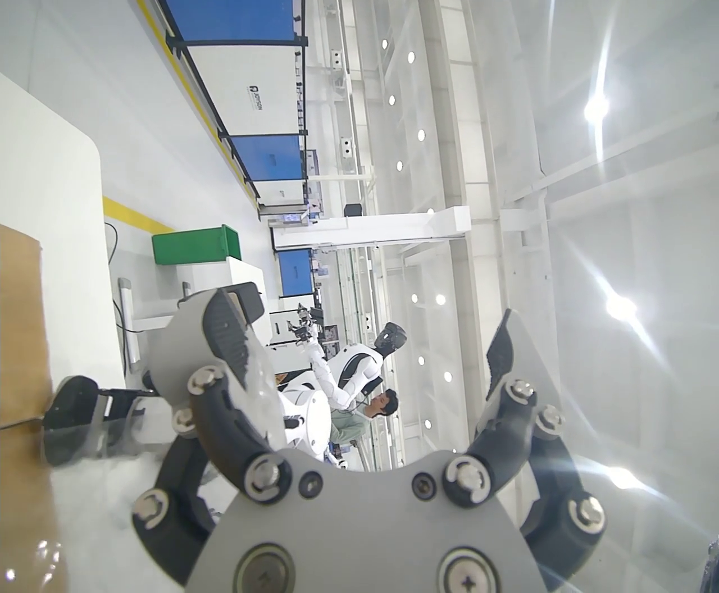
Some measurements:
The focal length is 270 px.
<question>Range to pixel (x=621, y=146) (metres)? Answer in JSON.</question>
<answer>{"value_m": 2.80}</answer>
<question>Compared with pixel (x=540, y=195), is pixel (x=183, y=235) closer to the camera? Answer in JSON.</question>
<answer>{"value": true}</answer>
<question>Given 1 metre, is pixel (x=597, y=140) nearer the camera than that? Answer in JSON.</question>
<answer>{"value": false}</answer>
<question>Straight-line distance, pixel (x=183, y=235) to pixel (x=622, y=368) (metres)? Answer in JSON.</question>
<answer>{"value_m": 4.95}</answer>
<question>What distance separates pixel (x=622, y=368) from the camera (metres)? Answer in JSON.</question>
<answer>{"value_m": 3.27}</answer>
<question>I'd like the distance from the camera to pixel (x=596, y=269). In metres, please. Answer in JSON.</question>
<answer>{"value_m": 3.40}</answer>
